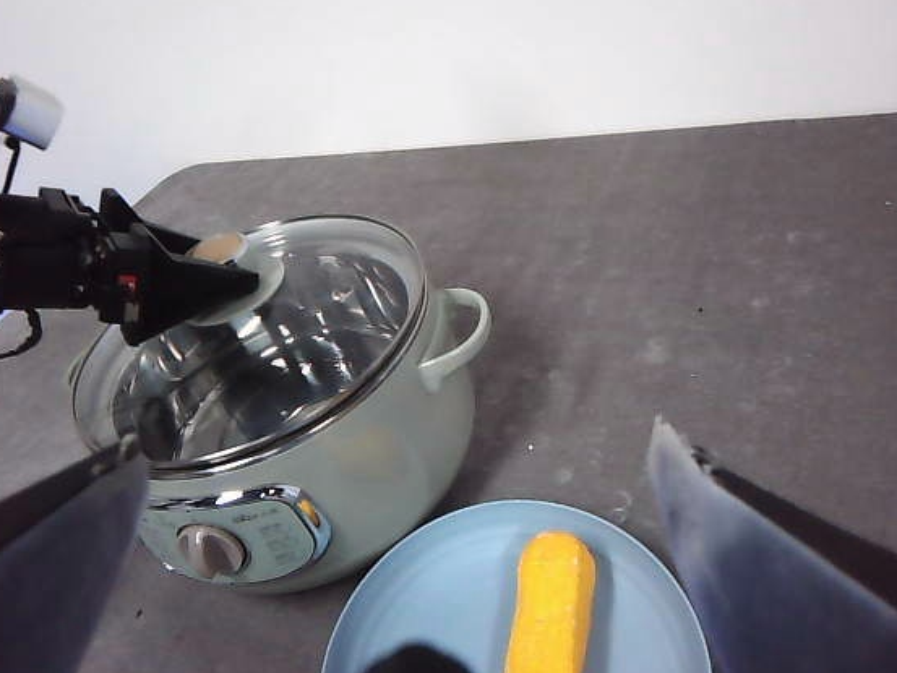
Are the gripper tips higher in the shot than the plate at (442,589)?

yes

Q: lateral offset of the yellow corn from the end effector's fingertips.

81 mm to the right

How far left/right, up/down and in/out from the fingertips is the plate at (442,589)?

22 mm to the right, then 237 mm down, then 231 mm forward

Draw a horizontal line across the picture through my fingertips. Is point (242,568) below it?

yes

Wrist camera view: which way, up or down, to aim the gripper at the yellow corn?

down

